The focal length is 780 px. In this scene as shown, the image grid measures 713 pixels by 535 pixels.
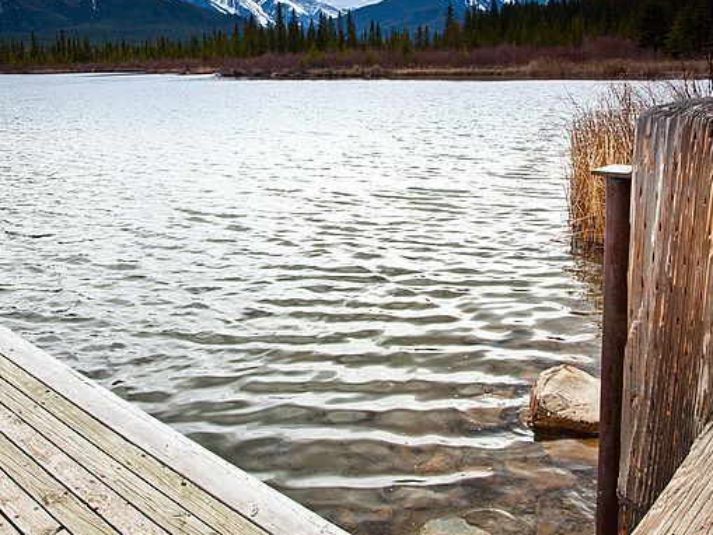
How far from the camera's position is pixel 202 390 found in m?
5.88

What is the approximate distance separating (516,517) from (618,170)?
2.19 m

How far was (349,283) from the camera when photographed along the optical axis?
328 inches

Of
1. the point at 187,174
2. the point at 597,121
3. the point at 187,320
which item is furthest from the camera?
the point at 187,174

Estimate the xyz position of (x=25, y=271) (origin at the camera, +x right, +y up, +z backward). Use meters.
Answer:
(-3.90, -0.04, -9.08)

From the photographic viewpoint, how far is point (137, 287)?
833cm

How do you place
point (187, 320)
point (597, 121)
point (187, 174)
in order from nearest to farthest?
point (187, 320), point (597, 121), point (187, 174)

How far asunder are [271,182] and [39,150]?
9.64 m

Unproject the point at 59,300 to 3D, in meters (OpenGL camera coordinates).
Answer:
(-3.04, -0.33, -7.92)

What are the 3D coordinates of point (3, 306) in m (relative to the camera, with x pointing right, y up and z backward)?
(-3.54, -0.38, -7.73)

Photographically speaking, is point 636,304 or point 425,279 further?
point 425,279

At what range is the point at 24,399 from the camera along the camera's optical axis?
13.8ft

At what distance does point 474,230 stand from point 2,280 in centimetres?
606

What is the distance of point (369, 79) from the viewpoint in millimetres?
77795

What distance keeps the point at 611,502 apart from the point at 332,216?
8.83m

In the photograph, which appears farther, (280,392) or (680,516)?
(280,392)

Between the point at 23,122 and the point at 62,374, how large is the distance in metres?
29.6

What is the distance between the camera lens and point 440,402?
562 cm

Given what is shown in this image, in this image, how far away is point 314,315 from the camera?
24.2ft

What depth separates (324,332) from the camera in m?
6.95

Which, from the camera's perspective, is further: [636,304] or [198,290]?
[198,290]

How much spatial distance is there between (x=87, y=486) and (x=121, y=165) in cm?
1558

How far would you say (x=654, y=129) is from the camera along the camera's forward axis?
2.63 m
